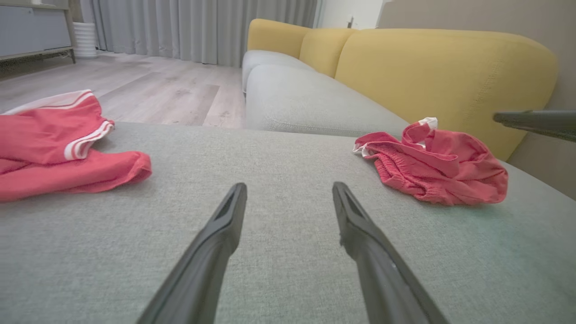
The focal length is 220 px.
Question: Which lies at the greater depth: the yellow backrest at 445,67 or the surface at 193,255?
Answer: The yellow backrest at 445,67.

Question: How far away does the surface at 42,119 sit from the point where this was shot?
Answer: Roughly 258 millimeters.

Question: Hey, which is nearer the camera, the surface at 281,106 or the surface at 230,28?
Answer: The surface at 281,106.

